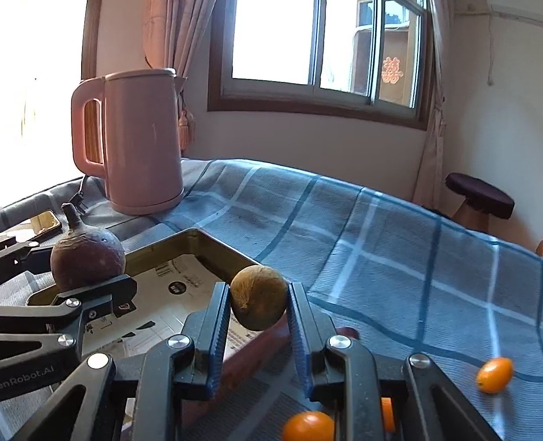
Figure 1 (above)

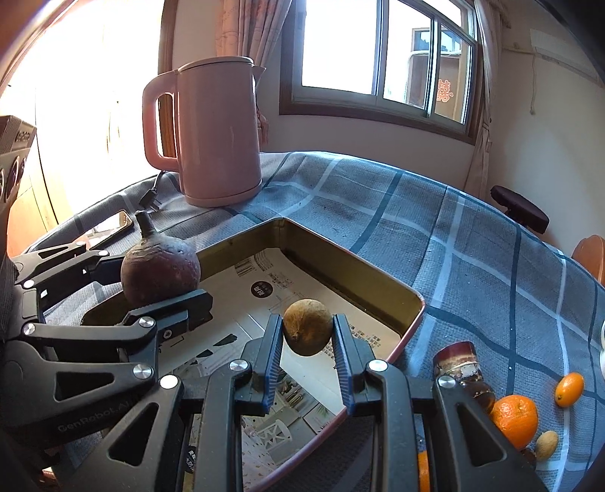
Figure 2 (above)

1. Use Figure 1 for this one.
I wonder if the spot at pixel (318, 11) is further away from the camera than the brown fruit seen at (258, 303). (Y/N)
Y
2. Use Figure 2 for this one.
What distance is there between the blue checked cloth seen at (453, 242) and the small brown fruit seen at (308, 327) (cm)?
24.1 centimeters
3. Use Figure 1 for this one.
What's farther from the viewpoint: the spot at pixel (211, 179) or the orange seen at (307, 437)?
the spot at pixel (211, 179)
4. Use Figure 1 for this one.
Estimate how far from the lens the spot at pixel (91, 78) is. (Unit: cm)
77.7 centimeters
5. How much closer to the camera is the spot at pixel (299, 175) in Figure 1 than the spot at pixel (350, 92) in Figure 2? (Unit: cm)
57.2 centimeters
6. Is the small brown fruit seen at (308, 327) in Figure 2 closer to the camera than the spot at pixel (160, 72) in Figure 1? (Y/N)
Y
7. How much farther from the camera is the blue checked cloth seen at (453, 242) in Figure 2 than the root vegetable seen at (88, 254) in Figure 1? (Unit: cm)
12.5 centimeters
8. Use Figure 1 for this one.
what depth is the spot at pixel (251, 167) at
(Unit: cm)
46.4 centimeters
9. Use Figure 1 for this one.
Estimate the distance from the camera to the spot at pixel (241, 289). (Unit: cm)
10.7 centimeters
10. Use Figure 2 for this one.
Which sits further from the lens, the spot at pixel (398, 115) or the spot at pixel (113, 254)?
the spot at pixel (398, 115)
